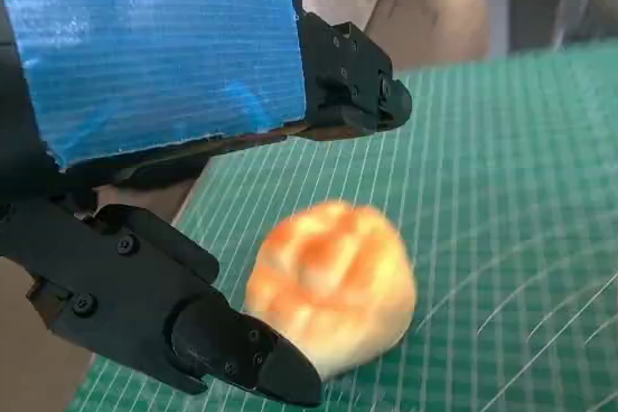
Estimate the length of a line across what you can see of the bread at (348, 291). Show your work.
True size ≈ 7.3 cm
Edge pixels: (274, 227), (400, 337)
Size in the image = sqrt((400 - 274)^2 + (337 - 227)^2) = 167 px
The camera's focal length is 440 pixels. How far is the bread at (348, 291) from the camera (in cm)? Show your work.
Distance = focal length * true size / size in the image = 440 * 7.3 / 167 = 19.2 cm
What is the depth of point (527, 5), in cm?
121.2
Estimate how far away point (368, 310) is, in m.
0.174
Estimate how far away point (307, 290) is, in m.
0.179
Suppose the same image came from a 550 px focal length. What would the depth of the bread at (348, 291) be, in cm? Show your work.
Distance = focal length * true size / size in the image = 550 * 7.3 / 167 = 24.0 cm
